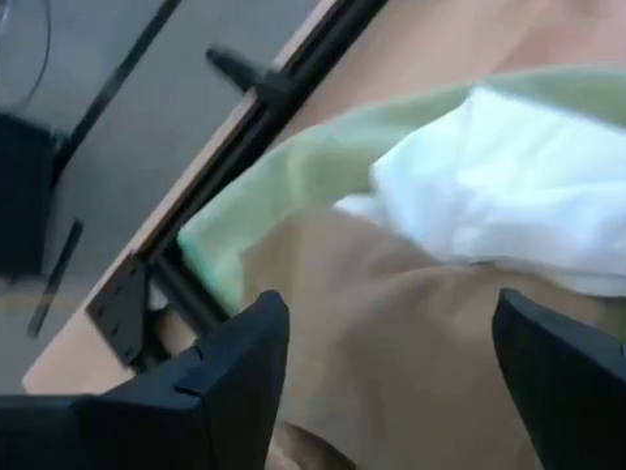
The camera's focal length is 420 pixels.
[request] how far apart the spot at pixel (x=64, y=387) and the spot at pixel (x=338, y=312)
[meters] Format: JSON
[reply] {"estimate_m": 0.298}
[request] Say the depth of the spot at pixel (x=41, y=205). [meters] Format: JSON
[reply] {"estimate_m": 1.666}
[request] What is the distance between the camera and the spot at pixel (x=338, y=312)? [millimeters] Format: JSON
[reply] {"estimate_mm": 163}
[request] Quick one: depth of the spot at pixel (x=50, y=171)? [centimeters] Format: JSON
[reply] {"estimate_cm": 170.3}
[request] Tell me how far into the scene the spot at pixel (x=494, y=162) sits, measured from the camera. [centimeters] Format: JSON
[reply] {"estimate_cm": 22.0}
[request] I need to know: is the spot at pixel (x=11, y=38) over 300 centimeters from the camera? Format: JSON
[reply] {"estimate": false}
